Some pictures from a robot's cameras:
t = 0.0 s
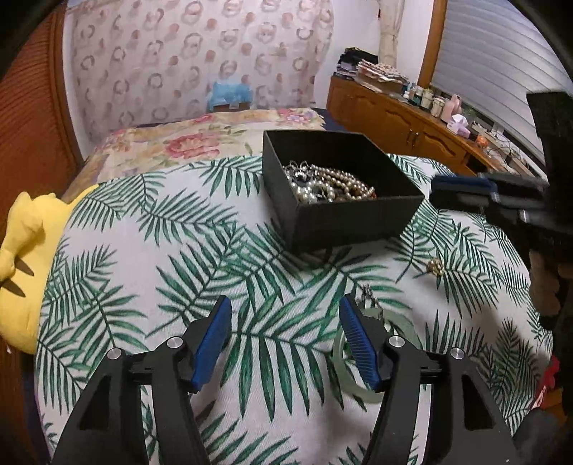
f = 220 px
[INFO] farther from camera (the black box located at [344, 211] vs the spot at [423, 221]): the spot at [423, 221]
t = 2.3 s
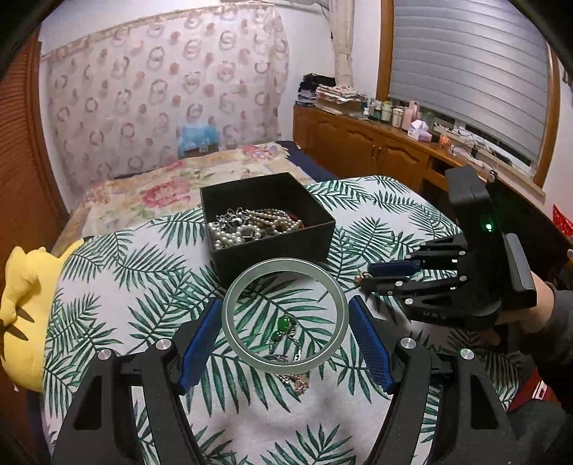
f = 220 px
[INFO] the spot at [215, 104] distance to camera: 163.0 cm
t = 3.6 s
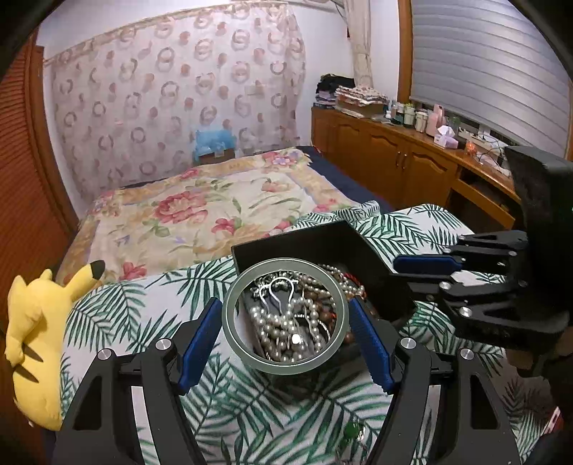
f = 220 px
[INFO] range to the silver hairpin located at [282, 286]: 23.2 cm
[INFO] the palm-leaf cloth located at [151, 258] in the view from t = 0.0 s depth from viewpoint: 16.8 cm
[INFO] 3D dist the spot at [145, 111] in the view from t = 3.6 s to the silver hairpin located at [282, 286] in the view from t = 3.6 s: 190.8 cm
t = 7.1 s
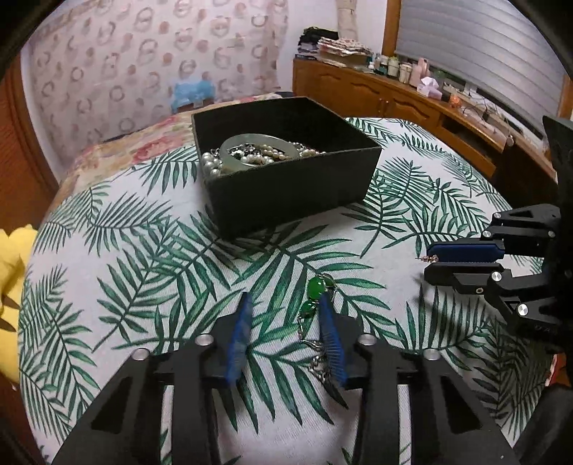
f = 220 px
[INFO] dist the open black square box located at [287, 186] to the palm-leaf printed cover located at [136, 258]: 12.7 cm
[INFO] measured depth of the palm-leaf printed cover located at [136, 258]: 14.3 cm
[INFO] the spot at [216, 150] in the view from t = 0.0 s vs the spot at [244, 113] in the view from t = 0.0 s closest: the spot at [216, 150] in the view from t = 0.0 s
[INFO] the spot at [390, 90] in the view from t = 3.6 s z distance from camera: 140.8 cm
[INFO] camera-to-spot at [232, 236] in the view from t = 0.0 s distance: 19.2 cm
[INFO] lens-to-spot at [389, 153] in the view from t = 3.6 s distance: 127.8 cm
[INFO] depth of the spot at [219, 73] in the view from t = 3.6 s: 136.5 cm
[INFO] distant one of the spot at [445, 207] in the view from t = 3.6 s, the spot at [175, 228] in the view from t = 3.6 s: the spot at [445, 207] in the view from t = 3.6 s
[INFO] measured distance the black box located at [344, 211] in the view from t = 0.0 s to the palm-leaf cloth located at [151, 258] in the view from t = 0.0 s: 16.7 cm
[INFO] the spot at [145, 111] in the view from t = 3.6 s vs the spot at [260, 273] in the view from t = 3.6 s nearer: the spot at [260, 273] in the view from t = 3.6 s
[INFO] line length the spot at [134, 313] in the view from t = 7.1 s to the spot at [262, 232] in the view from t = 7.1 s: 11.0 cm
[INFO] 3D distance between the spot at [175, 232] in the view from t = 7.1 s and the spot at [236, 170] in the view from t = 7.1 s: 7.0 cm
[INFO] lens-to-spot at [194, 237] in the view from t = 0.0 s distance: 18.8 cm
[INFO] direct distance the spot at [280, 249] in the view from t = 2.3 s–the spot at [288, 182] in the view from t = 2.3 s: 12.9 cm
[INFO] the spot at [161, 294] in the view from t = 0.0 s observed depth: 14.9 cm
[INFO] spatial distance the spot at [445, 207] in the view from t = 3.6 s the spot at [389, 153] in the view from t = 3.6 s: 52.6 cm
